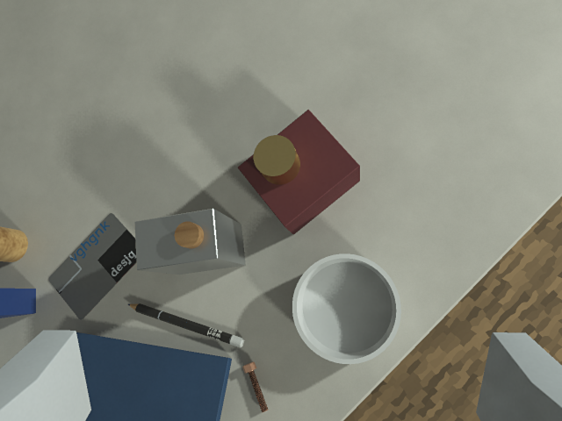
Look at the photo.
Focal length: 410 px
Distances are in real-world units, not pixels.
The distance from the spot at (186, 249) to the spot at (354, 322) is 14.1 centimetres.
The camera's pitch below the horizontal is 75 degrees.
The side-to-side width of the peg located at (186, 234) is 1.8 centimetres.
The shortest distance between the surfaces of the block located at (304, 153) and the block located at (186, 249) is 3.0 centimetres.
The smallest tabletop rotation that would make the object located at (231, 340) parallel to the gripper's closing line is 16 degrees.
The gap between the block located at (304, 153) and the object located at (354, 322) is 3.4 centimetres.
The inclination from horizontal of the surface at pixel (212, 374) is 12 degrees.
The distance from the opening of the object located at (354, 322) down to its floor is 2.6 centimetres.
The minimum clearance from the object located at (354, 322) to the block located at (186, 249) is 5.2 centimetres.
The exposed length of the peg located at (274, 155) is 2.4 centimetres.
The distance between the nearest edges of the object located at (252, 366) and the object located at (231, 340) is 1.4 centimetres.
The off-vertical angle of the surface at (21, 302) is 0 degrees.
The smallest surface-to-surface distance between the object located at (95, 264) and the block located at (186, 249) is 3.0 centimetres.
